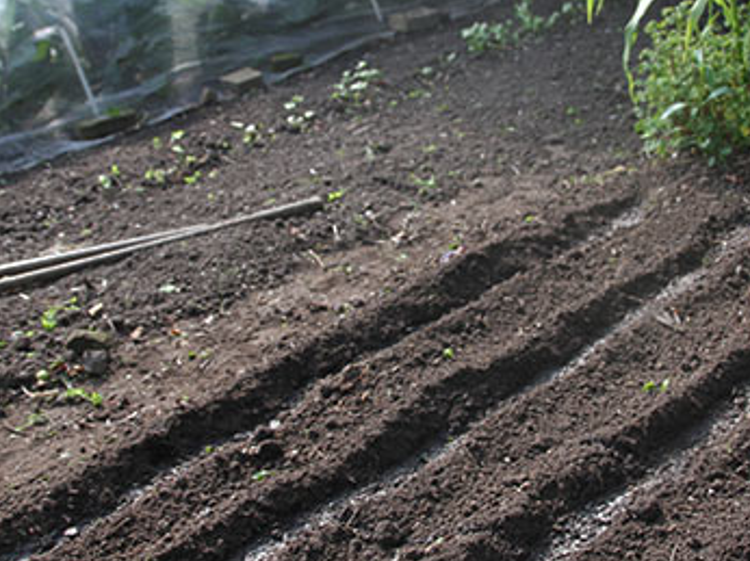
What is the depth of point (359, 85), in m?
4.414
